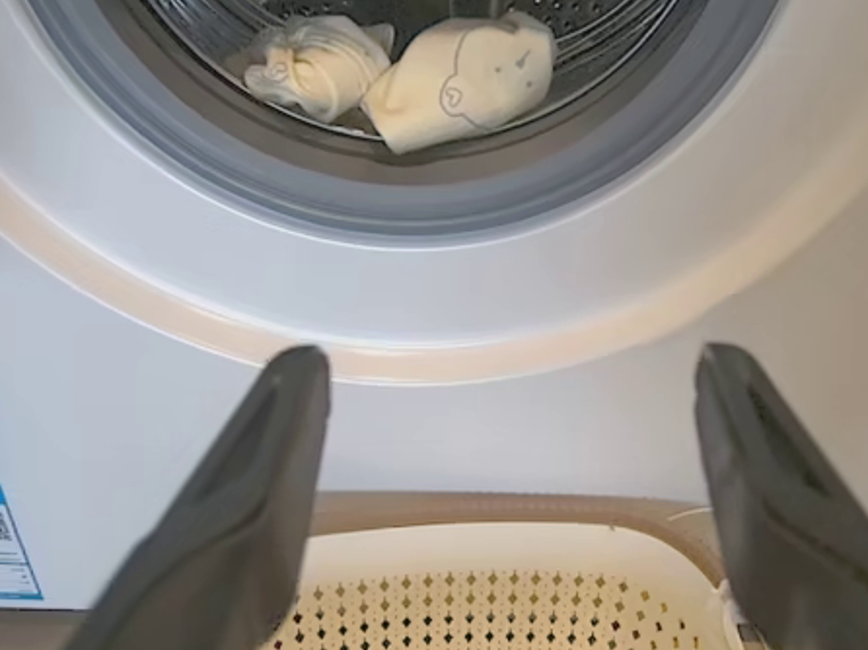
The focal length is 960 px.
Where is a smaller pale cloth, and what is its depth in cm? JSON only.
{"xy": [470, 80], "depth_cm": 49.1}
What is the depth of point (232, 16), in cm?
51.8
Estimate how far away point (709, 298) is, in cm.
46.7
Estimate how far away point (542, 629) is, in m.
0.58
